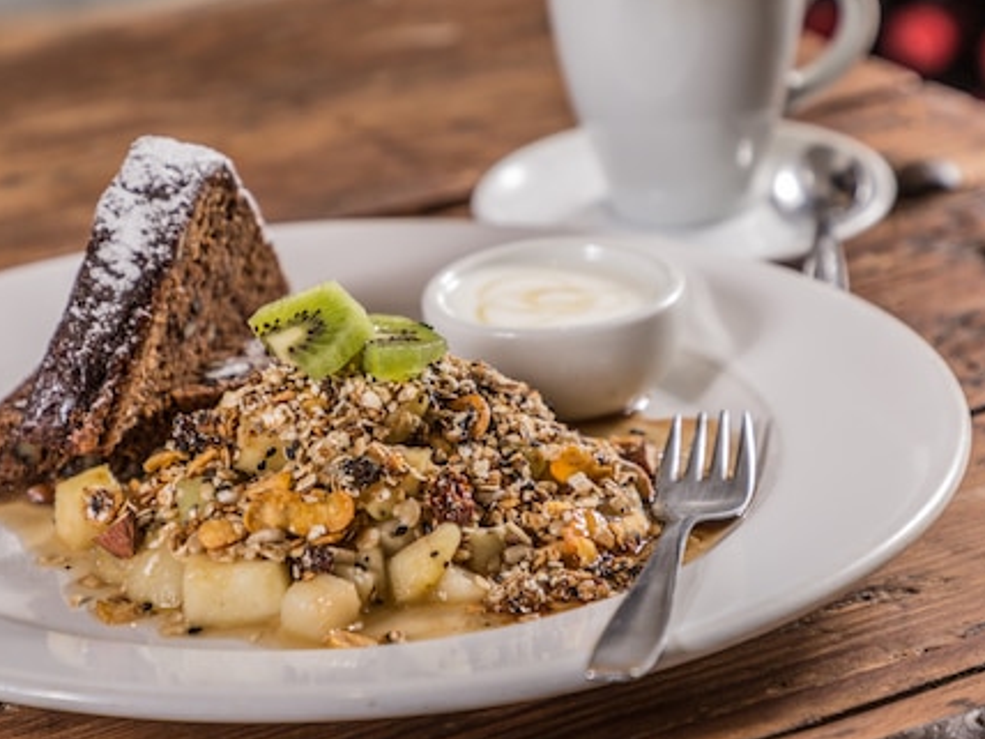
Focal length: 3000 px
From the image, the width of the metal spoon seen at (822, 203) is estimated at 0.030 metres.
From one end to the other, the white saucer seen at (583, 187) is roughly 0.137 metres.
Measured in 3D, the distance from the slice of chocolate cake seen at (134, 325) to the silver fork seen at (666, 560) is 0.184 metres.
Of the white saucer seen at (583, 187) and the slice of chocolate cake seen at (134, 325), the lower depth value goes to the slice of chocolate cake.
